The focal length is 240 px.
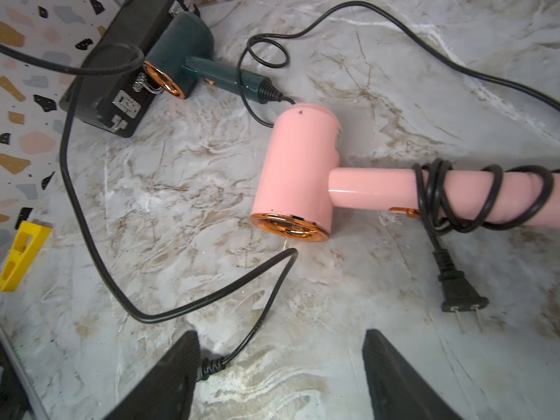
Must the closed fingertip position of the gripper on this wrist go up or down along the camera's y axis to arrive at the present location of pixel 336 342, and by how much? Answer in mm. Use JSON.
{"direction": "down", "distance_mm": 59}

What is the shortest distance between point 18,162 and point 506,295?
88.6 cm

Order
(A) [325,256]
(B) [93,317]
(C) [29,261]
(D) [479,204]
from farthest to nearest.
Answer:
(C) [29,261] > (B) [93,317] > (A) [325,256] > (D) [479,204]

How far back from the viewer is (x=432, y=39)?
26.5cm

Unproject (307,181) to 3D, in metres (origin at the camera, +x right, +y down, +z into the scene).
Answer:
(0.023, -0.022, 0.194)

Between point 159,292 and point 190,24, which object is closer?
point 159,292

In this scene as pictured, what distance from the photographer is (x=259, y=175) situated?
0.30 meters

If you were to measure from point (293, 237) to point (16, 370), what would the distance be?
1.617ft

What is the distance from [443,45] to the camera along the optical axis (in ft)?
0.84

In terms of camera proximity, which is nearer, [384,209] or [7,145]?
[384,209]

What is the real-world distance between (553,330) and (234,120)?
379mm

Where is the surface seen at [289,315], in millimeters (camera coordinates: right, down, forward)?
(9, 96, 231)

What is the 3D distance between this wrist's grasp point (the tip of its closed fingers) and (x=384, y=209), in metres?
0.14

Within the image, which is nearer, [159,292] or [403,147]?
[403,147]

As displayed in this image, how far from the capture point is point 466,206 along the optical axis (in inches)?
6.38

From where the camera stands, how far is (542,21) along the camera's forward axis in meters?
0.22

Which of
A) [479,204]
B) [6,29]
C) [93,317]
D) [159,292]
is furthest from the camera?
[6,29]

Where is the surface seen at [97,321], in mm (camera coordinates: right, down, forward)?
(-257, 147, 335)

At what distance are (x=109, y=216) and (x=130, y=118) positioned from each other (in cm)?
17.5

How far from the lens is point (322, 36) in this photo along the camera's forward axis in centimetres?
33.7

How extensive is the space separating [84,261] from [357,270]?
43.0 centimetres

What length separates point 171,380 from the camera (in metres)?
0.07

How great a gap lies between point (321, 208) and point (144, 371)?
0.901ft

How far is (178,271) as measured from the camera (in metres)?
0.30

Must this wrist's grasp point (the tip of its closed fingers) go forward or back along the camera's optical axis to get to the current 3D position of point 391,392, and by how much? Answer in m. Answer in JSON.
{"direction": "back", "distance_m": 0.021}

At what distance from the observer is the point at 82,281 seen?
376 mm

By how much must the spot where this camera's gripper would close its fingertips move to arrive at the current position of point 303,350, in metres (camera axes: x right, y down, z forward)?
(0.020, 0.070, 0.121)
